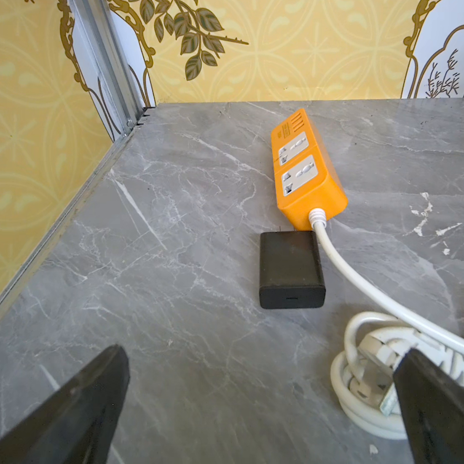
For a narrow frame that holds only half the photo, left or right, which half should go in so the orange socket strip near (306, 167) is excluded?
[A] left
[B] right
A
With y growing downward, would a filter keeping objects whose y is smaller than the y of the black plug near (289, 271) keep the orange socket strip near (306, 167)?
[A] no
[B] yes
B
If the picture stays fixed, which way must the frame move to put the orange socket strip near (306, 167) in the centre, right or left?
[A] left
[B] right
B
